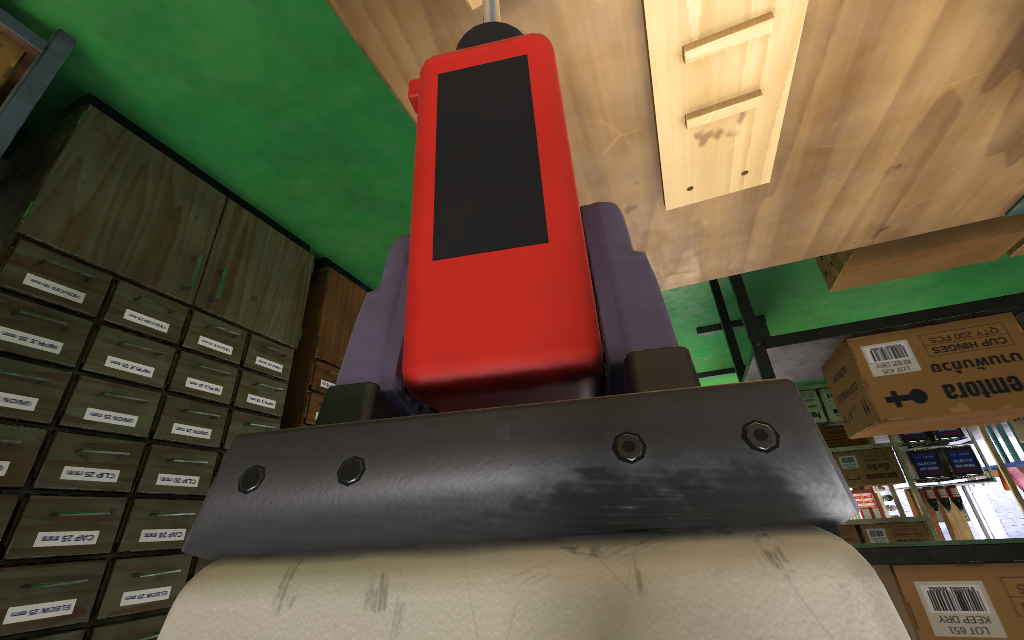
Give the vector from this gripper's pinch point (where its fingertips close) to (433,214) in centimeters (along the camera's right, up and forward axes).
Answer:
(-1.9, 0.9, -3.0)

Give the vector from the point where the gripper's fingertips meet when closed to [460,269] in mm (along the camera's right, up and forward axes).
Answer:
(-12, -5, -38)

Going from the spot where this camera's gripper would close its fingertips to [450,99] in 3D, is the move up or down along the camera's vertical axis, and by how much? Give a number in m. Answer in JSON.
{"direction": "up", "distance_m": 0.045}

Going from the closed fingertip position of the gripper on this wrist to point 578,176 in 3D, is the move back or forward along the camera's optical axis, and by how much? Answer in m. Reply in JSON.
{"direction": "forward", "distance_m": 0.288}

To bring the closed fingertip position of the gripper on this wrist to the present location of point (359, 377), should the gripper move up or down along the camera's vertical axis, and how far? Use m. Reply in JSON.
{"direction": "down", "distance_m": 0.028}

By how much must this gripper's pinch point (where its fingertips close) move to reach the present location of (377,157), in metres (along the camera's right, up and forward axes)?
(-0.465, 0.545, 1.328)

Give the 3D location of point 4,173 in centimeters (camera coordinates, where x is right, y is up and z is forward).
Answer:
(-143.6, 41.5, 119.7)

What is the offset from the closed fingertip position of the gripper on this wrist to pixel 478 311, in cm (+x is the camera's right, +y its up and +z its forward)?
(-0.7, -1.4, -4.4)

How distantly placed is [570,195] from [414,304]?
0.043 meters

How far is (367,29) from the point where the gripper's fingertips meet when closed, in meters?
0.259

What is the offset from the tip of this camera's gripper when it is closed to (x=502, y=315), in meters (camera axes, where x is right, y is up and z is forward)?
(-0.002, -0.015, -0.045)

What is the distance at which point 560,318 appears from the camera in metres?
0.083

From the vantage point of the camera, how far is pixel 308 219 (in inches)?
67.86

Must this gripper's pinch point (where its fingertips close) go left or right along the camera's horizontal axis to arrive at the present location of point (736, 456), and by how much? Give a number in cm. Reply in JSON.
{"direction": "right", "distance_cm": 3.0}

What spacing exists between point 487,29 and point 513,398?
12.2 centimetres

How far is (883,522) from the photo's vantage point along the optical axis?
3.591m

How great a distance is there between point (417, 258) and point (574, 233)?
3.6 centimetres

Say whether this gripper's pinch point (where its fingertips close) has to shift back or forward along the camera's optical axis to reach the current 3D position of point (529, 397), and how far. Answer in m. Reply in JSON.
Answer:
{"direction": "back", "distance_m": 0.041}

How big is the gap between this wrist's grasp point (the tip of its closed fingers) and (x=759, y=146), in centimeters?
36.3

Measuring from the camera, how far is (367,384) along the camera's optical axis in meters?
0.085
